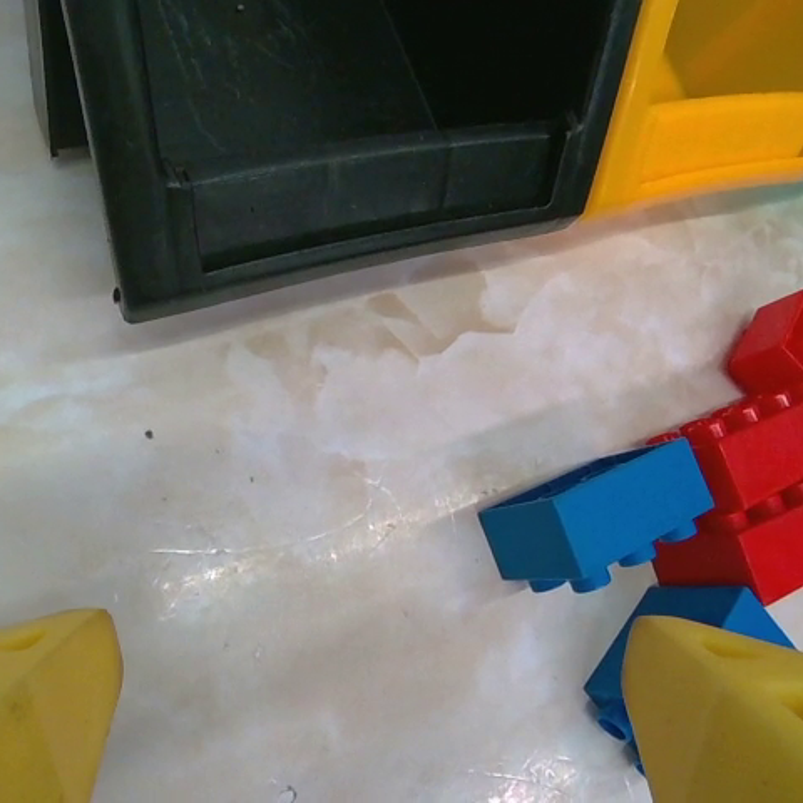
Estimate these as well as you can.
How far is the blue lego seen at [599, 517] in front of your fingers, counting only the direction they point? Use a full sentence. The blue lego seen at [599, 517] lies ahead of the gripper tips, along the gripper axis, by 6cm.
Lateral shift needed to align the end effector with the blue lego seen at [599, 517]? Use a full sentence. The lateral move that lines the hand up with the blue lego seen at [599, 517] is 5cm to the right.
